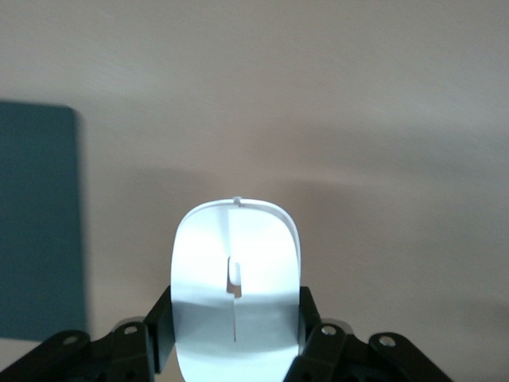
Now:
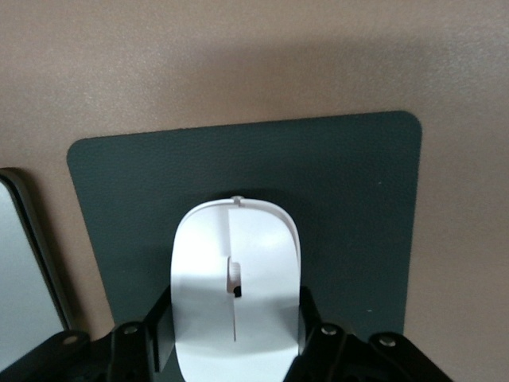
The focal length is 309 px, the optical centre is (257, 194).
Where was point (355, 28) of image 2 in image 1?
[24, 49]
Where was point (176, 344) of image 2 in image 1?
moved
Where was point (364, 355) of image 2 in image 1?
on the gripper
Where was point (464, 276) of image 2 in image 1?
[116, 224]
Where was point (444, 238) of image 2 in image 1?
[97, 193]
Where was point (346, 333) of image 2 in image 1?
on the gripper
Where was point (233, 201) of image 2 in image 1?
moved
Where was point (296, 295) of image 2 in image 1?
moved
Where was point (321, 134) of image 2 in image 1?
[10, 109]
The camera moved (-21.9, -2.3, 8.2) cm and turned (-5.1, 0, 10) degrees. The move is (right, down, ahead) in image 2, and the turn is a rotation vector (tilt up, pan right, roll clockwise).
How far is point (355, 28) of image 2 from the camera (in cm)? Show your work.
Match in image 1: (24, 49)
Lens distortion: small
With the camera's turn undone = (24, 49) rotated by (5.1, 0, -10) degrees = (-11, 60)
Disparity in x = -11 − 355 = -366 px
Pixels from centre = -11 − 257 = -268 px
Depth = (focal length × move right − pixels from centre × move ahead) ÷ disparity = (309 × (-21.9) − (-268) × 8.2) ÷ (-366) = (-6767.1 − (-2197.6)) ÷ (-366) = -4569.5 ÷ (-366) = 12.5 cm
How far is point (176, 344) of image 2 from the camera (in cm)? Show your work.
Match in image 1: it moved, so can't triangulate
Depth by eye ≈ 13.2 cm
